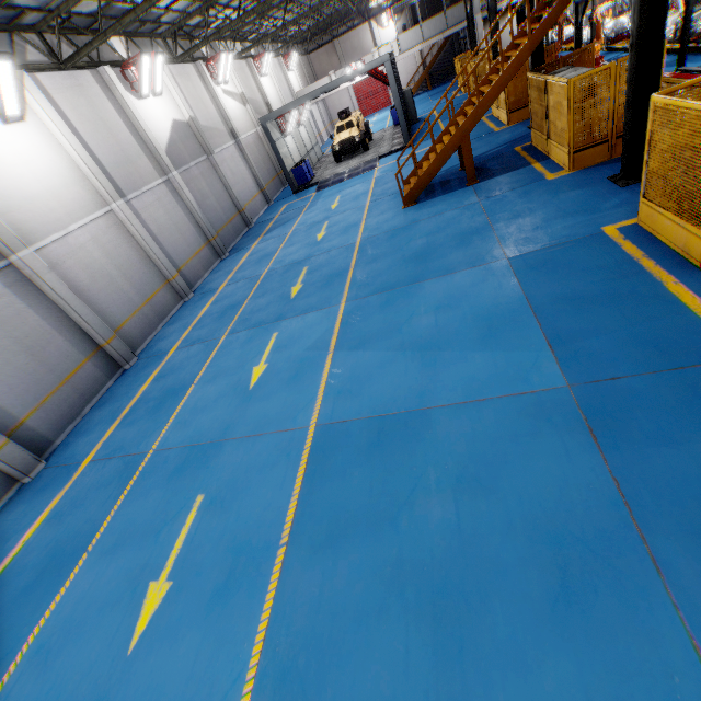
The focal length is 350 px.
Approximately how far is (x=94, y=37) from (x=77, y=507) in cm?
1385

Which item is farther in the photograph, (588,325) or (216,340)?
(216,340)

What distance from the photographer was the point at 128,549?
225 inches

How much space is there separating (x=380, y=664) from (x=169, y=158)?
18.7 metres

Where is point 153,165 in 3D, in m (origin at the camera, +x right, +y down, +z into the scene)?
(-8.19, -7.69, 14.60)

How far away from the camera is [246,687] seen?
369 cm

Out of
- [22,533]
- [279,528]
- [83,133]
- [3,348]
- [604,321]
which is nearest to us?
[279,528]

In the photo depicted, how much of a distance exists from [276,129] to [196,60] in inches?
203

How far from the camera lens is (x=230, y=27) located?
16.3 m

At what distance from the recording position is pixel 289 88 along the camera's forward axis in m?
32.5

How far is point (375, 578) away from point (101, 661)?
3762 millimetres

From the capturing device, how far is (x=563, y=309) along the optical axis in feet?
19.9

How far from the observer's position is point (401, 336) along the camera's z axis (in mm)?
7227

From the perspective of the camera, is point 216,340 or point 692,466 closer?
point 692,466

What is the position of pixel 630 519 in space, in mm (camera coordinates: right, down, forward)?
(2821, 1706, 3533)

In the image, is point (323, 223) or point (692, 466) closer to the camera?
point (692, 466)

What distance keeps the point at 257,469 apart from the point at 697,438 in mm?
5875

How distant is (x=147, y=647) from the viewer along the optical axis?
4.39m

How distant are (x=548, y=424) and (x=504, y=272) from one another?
13.3 ft

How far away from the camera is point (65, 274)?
1038 cm

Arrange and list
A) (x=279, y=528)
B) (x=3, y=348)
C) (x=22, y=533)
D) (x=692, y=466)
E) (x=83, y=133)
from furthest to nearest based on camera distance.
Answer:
(x=83, y=133)
(x=3, y=348)
(x=22, y=533)
(x=279, y=528)
(x=692, y=466)

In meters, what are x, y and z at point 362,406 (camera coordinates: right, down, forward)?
(0.20, 0.99, 6.14)

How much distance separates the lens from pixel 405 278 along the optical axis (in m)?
8.98
